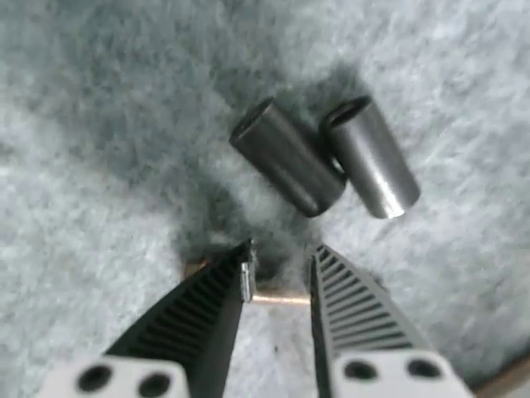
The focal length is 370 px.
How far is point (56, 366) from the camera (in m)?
0.133
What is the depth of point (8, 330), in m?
0.127
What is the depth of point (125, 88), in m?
0.109
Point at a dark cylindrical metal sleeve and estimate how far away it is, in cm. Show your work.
Position in the image: (273, 143)
Opposite edges: (246, 115), (333, 203)
Size in the image = √((333 − 246)² + (203 − 115)²) = 124 px
Physical size ≈ 3.8 cm
Distance from the camera = focal length × physical size ÷ size in the image = 370 × 3.8 ÷ 124 = 11.3 cm
